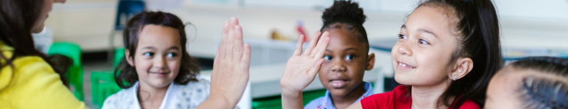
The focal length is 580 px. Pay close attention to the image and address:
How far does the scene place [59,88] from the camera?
35.9 inches

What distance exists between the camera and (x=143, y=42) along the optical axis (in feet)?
5.97

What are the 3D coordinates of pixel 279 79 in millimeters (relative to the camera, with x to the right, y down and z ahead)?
(-18, 94, 2231)

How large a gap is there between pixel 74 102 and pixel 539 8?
3951 millimetres

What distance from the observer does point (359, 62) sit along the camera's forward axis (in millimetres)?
1677

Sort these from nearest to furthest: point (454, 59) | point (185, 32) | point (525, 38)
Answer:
point (454, 59), point (185, 32), point (525, 38)

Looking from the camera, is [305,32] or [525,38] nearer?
[525,38]

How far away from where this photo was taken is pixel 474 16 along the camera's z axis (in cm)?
119

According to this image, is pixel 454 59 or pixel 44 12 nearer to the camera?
pixel 44 12

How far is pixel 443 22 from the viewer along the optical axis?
1.19m

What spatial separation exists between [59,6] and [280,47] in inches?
105

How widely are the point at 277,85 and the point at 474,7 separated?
1.16 m

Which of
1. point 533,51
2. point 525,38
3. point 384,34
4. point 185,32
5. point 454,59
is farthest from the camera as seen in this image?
point 384,34

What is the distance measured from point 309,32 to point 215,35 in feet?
5.27

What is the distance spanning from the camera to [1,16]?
88 centimetres

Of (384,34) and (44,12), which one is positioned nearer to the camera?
(44,12)

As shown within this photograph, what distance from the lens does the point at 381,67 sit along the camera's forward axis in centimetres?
249

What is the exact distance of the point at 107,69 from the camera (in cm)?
640

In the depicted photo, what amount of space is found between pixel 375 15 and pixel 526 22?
1.31m

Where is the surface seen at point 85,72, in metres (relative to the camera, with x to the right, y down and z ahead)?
(-2.16, 0.19, 6.28)

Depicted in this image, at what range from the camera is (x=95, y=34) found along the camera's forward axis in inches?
277

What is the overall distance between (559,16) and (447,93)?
11.0 feet

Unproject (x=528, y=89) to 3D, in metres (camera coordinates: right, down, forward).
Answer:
(0.39, 0.06, 0.94)
